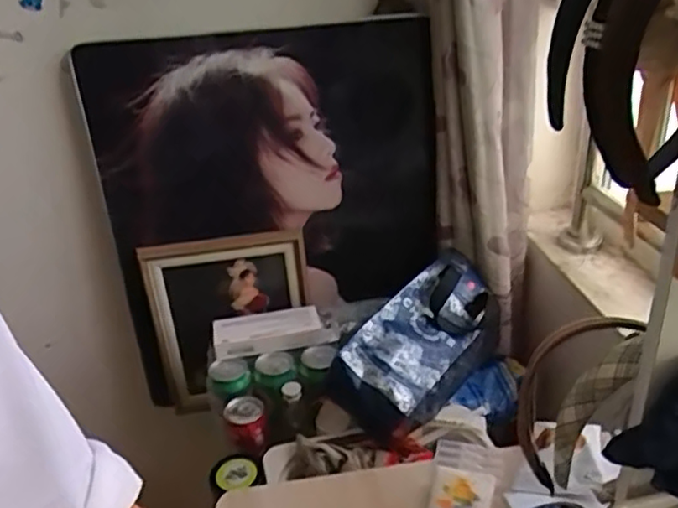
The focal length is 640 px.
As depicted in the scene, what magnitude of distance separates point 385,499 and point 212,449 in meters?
0.51

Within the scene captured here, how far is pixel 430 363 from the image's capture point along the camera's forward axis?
2.889 ft

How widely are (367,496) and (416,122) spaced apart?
0.70 metres

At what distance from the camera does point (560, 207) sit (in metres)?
1.16

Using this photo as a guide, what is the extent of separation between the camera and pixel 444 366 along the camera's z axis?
88.8 cm

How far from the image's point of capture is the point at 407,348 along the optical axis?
88.3cm

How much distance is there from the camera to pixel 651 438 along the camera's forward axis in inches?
16.06

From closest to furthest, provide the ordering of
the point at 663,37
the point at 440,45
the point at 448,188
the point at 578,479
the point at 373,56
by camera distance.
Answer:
the point at 663,37, the point at 578,479, the point at 440,45, the point at 448,188, the point at 373,56

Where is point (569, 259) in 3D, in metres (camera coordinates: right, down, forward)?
(0.367, 0.009, 1.026)

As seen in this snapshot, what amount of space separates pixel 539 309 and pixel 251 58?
0.64m

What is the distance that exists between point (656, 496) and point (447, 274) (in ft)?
1.84

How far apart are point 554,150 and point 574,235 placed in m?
0.15

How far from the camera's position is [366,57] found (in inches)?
49.26

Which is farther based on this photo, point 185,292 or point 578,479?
point 185,292

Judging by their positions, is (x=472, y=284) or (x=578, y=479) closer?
(x=578, y=479)

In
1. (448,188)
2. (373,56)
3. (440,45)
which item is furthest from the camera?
(373,56)

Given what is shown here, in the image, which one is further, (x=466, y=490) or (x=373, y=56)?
(x=373, y=56)

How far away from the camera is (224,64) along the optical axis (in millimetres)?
934

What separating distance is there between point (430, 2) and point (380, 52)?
0.33 meters

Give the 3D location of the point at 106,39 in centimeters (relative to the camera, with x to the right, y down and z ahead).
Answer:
(-33.4, -30.8, 92.6)

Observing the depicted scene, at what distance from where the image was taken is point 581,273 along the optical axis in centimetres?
99.3

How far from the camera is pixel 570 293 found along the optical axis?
1008mm

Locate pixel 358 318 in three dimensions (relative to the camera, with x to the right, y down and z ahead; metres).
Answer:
(0.033, 0.109, 1.077)
